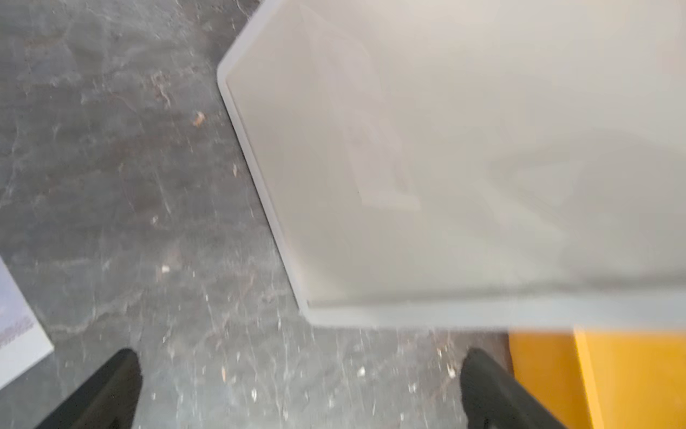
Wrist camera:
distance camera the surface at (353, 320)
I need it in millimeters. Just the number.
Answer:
208
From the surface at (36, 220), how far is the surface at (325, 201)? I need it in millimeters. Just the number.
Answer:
158
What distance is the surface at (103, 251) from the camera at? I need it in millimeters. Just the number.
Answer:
194
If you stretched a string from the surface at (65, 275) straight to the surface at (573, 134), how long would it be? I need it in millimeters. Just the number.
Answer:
234
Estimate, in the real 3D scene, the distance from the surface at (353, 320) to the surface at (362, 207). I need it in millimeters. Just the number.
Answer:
65
